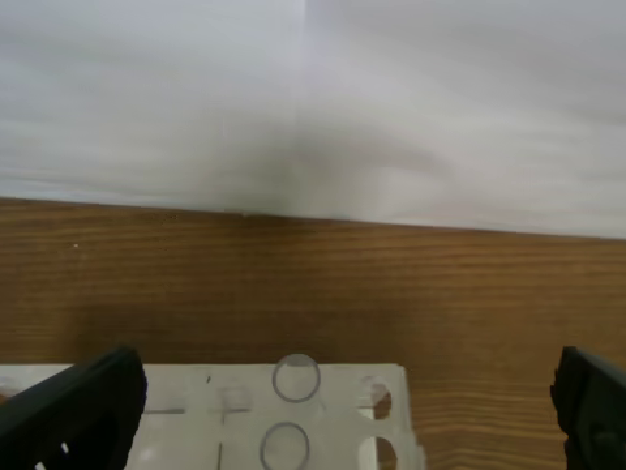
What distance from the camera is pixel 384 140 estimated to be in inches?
11.08

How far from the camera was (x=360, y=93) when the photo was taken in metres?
0.252

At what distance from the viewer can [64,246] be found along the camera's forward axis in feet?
1.025

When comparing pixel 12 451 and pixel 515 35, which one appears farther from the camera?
pixel 515 35

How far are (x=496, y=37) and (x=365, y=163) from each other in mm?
114

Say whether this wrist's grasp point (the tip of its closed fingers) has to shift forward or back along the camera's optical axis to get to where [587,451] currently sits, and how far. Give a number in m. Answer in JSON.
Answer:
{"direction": "back", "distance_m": 0.017}

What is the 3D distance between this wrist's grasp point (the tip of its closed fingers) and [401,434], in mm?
101

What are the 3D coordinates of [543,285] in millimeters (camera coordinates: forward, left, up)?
(329, -186, -40)

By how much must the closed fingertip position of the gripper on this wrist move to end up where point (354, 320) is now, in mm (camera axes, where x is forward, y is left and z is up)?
(200, -21, -29)

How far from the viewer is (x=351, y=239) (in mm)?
335

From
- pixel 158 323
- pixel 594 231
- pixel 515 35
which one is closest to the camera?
pixel 515 35

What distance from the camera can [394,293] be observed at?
1.028 ft

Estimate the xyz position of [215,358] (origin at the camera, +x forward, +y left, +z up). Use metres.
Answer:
(0.277, 0.061, -0.079)

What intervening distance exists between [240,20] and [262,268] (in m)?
0.163

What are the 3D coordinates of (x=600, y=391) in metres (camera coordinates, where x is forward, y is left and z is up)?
(0.076, -0.055, -0.030)

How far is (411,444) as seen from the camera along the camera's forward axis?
0.178 metres

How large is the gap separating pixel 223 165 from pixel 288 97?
0.074 metres

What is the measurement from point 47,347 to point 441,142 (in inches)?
11.07

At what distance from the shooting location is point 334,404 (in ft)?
0.597

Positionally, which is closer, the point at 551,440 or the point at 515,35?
the point at 515,35

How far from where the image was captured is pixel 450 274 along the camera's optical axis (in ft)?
1.071

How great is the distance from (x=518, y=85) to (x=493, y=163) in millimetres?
65

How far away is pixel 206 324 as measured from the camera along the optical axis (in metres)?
0.288

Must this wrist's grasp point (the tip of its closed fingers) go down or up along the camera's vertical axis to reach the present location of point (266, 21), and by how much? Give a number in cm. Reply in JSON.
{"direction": "up", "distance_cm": 13.9}

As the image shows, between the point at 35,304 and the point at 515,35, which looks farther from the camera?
the point at 35,304

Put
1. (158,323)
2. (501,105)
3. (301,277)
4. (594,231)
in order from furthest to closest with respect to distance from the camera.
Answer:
(594,231) → (301,277) → (158,323) → (501,105)

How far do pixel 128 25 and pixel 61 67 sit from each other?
5.0 cm
